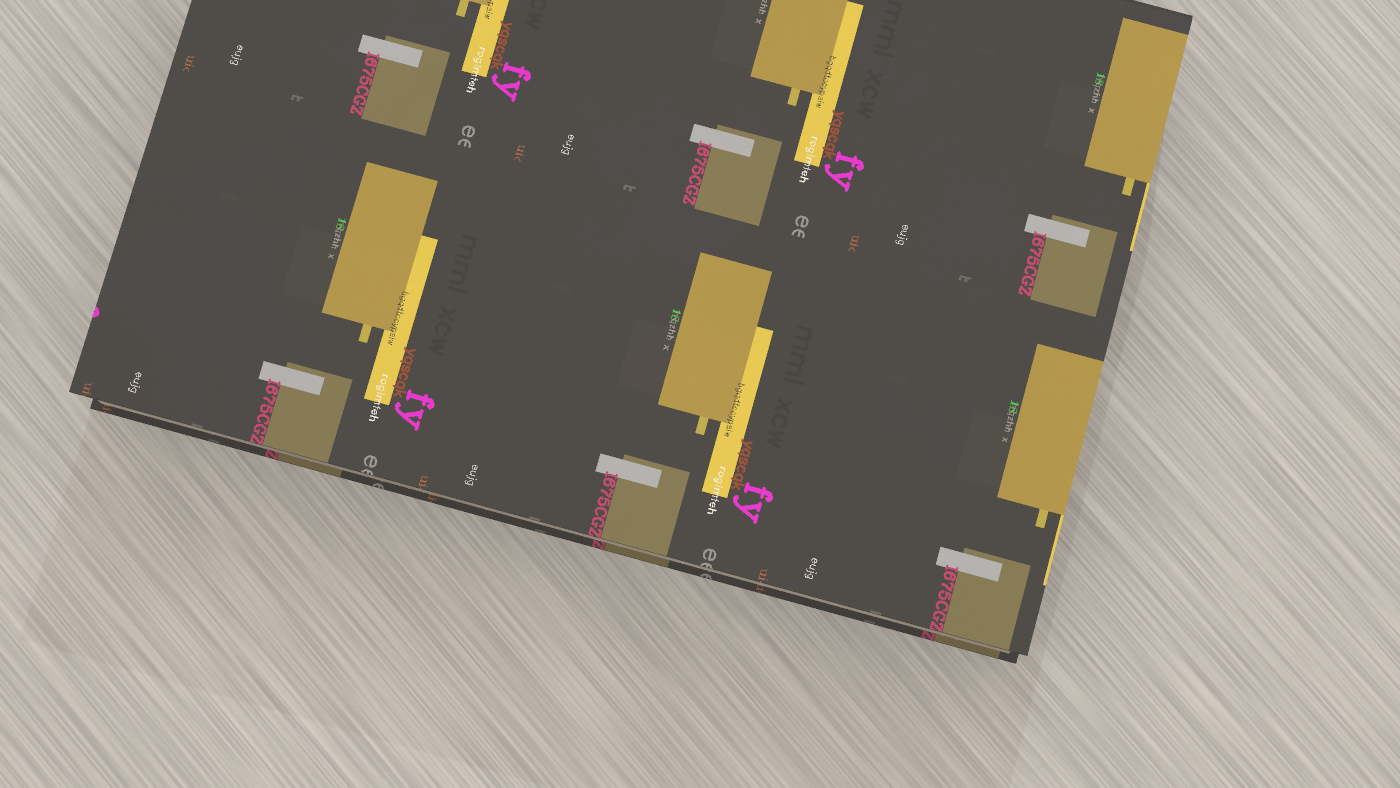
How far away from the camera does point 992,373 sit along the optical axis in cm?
59.8

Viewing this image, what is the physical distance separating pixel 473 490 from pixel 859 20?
0.12 m

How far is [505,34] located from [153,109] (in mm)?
78

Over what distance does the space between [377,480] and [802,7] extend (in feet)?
0.42

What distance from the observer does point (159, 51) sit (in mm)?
631

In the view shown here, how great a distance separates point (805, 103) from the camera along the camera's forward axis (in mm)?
607

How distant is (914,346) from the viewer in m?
0.60

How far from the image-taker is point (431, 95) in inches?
23.89

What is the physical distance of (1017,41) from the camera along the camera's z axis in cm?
60.9

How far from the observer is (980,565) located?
23.30 inches

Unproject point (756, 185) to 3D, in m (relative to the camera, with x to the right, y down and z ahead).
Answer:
(0.011, -0.041, 0.604)

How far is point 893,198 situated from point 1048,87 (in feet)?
0.13

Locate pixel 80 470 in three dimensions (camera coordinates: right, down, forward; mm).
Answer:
(-125, 15, 617)

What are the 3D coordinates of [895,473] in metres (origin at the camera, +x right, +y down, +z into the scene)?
(0.038, 0.015, 0.595)

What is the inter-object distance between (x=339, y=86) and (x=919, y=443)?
5.31 inches

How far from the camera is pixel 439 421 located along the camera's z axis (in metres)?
0.60

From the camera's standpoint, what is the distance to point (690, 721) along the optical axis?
1.998ft

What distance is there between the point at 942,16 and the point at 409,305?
4.75 inches
